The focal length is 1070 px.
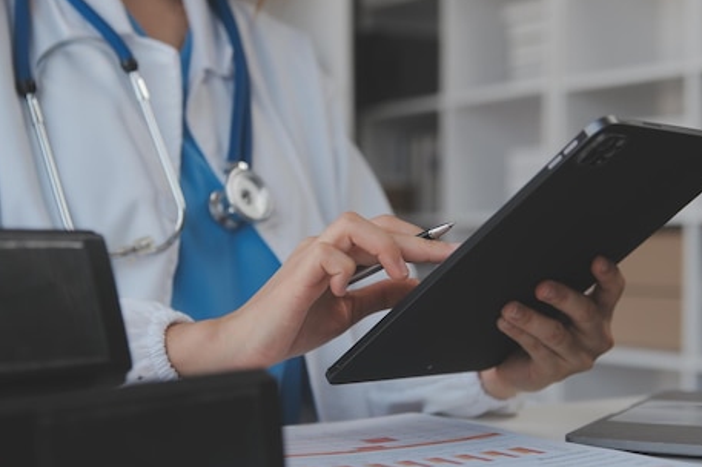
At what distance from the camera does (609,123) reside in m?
0.68

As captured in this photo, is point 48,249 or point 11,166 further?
point 11,166

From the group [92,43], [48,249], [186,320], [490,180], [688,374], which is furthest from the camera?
[490,180]

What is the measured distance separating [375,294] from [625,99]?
6.95 ft

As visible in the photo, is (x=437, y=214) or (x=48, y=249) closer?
(x=48, y=249)

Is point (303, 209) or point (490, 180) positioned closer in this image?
point (303, 209)

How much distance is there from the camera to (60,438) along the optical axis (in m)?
0.41

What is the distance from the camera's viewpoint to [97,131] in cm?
122

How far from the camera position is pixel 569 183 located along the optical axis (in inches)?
28.8

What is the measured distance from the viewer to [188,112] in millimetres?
1335

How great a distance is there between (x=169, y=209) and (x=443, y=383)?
1.23ft

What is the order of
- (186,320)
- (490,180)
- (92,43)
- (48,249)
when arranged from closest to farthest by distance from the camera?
(48,249) → (186,320) → (92,43) → (490,180)

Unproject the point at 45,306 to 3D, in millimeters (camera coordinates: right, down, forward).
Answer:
(-138, 33, 489)

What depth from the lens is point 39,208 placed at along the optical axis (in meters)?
1.14

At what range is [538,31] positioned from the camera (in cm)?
307

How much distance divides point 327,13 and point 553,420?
1.50 metres

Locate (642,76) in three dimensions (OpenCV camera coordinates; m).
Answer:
(0.74, -0.40, 2.70)

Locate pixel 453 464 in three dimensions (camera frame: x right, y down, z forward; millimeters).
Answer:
(68, 154, 704)

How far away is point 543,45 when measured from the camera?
3060 mm

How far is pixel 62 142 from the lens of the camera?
1204 millimetres

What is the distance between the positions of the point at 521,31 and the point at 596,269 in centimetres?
227

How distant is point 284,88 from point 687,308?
1463mm

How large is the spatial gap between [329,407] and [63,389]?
0.82 m
